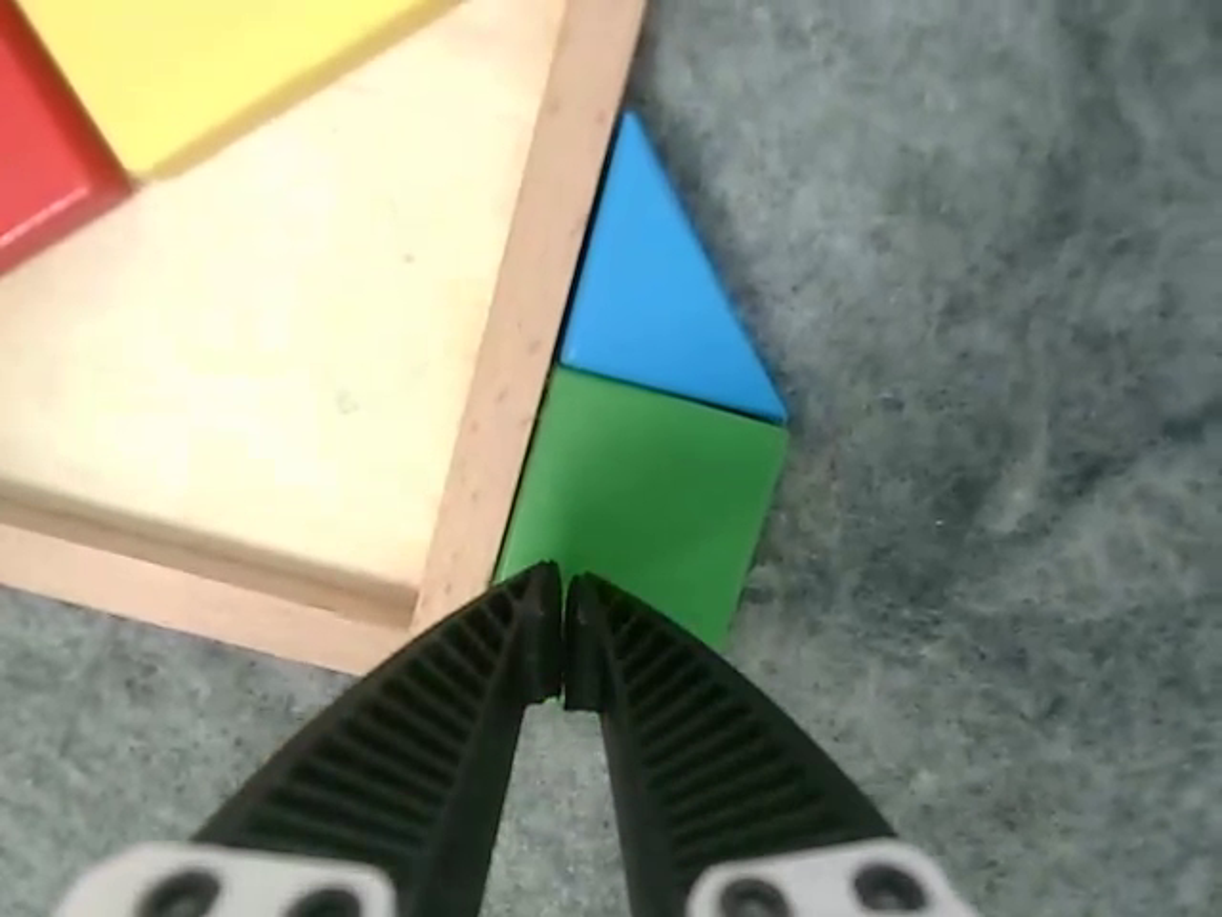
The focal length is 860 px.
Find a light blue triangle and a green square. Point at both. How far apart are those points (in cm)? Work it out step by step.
Light blue triangle: at (650, 289), depth ≈ 12.0 cm
Green square: at (638, 495), depth ≈ 12.5 cm
Offset across the image ≈ 2.9 cm
Depth offset = 12.5 − 12.0 = 0.5 cm
Distance = √(offset across the image² + depth offset²) = √(2.9² + 0.5²) = 2.9 cm
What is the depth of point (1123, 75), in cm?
12.2
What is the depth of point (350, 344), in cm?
12.7
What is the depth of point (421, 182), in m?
0.122
